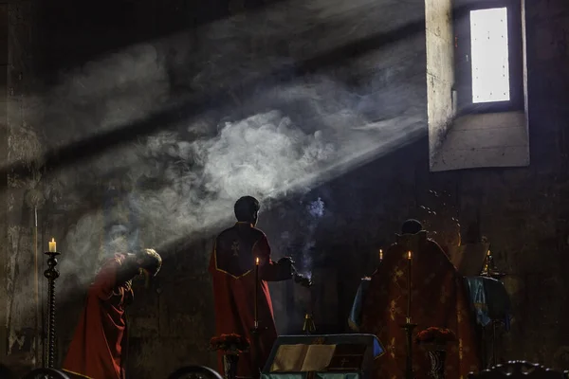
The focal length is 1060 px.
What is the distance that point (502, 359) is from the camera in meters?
10.0

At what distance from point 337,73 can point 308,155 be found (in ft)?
3.08

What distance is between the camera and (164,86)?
38.9ft

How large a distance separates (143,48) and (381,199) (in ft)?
10.7

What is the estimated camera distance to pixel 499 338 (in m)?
10.2

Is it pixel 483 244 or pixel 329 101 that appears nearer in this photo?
pixel 483 244

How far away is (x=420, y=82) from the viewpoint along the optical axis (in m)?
10.9

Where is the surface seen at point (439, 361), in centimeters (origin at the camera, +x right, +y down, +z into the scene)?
(105, 117, 718)

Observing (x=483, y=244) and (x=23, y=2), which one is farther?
(x=23, y=2)

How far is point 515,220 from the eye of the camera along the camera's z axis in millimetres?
10336

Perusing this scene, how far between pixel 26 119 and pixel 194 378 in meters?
5.91

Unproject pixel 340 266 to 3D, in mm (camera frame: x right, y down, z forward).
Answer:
(584, 800, 10922)

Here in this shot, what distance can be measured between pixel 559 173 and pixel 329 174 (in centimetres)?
234

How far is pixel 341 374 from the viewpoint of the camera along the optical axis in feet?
24.1

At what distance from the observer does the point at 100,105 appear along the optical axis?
39.3ft

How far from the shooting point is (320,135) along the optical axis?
1115cm

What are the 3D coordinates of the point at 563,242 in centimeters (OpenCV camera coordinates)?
(268, 51, 1014)

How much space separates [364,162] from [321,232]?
86 cm

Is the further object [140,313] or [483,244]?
[140,313]

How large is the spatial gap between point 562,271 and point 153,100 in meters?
4.84

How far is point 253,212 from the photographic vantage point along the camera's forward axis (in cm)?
885
